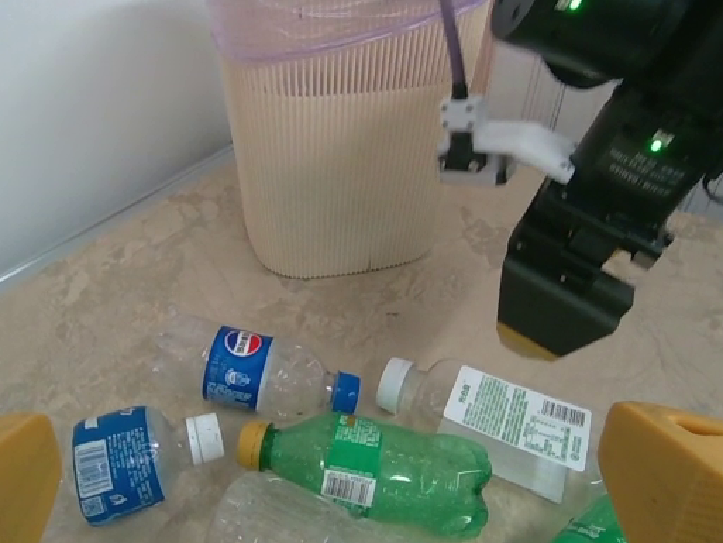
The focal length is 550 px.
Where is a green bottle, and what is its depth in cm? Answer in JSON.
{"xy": [388, 473], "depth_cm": 32.7}
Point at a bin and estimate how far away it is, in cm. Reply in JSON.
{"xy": [322, 0], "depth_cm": 38.3}
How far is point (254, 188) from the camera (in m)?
0.512
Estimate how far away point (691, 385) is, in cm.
44.9
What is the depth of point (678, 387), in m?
0.448
